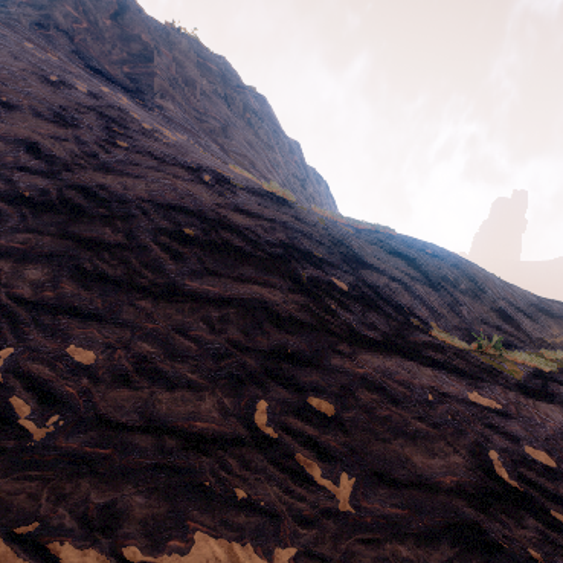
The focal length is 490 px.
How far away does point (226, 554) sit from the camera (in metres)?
3.74

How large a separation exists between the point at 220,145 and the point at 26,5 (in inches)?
402

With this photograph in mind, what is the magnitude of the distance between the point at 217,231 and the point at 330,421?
17.4ft

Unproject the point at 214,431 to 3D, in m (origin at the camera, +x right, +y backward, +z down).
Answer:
(-0.72, -5.26, 1.66)

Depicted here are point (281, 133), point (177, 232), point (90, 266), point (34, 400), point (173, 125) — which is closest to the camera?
point (34, 400)

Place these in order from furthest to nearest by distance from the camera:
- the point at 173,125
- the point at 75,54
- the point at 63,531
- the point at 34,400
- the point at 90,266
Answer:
1. the point at 75,54
2. the point at 173,125
3. the point at 90,266
4. the point at 34,400
5. the point at 63,531

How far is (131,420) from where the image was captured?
205 inches

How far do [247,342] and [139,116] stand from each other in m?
12.8

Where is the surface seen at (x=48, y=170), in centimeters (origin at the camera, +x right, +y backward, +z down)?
(-463, -1074, -213)

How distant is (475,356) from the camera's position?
329 inches

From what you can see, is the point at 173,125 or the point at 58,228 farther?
the point at 173,125

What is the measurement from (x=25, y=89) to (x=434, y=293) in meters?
12.0

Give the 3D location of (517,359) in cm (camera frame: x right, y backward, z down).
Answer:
(462, -900, 153)

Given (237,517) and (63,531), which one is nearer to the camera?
(63,531)

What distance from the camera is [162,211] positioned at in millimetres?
10227

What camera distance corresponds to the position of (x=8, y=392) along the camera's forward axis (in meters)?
5.28

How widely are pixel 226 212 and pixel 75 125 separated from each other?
516 cm

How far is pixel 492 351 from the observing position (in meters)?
9.14

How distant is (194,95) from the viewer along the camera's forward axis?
1136 inches

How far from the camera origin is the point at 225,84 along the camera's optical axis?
32844 millimetres

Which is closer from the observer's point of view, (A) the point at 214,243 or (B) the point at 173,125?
(A) the point at 214,243

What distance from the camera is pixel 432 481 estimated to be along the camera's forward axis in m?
5.13

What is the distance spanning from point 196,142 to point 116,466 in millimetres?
18530
